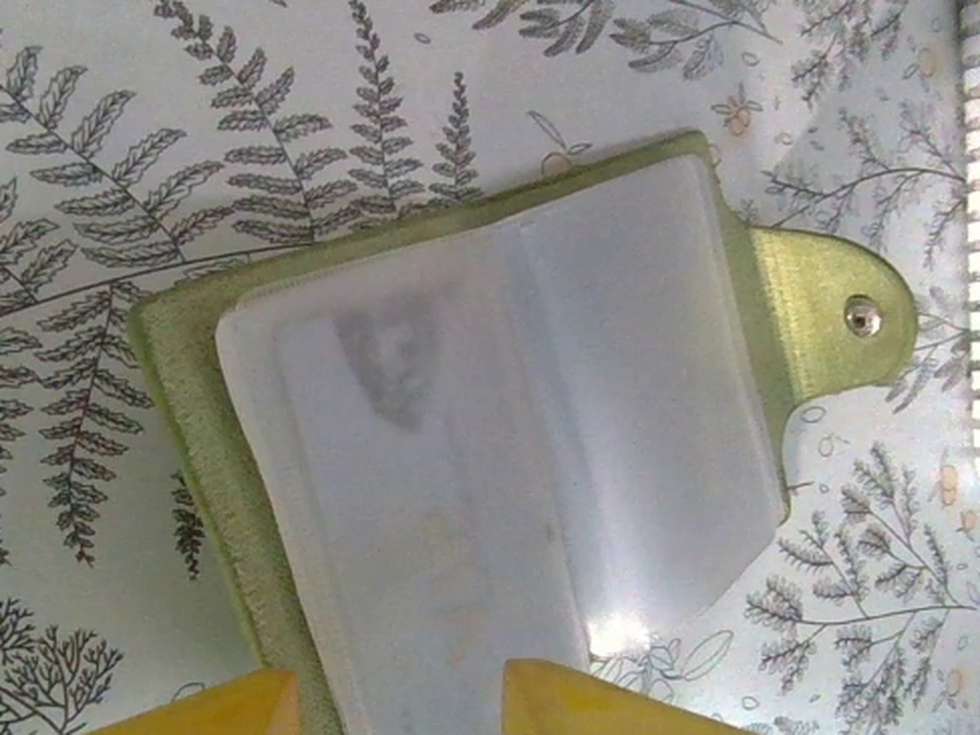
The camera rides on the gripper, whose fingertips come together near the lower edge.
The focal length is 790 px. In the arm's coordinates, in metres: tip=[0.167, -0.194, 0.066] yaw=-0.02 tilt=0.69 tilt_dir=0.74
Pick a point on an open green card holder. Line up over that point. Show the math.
Open green card holder: pixel (542, 437)
Spot straight below the gripper: (324, 657)
Error right in the image ≈ 0.055 m
Error up in the image ≈ 0.030 m
Image right, in the arm's axes = (cos(yaw), sin(yaw)) = (cos(-0.02), sin(-0.02)) = (1.000, -0.020)
Image up, in the arm's axes = (-sin(yaw), cos(yaw)) = (0.020, 1.000)
Move = error right · image right + error up · image up = 0.055 · (1.000, -0.020) + 0.030 · (0.020, 1.000) = (0.056, 0.029) m
Goal = tip + move = (0.167, -0.194) + (0.056, 0.029) = (0.223, -0.165) m
Length of the move = √(0.056² + 0.029²) = 0.063 m
Lined up before the move (within 0.02 m)? 0.063 ≥ 0.02, so no
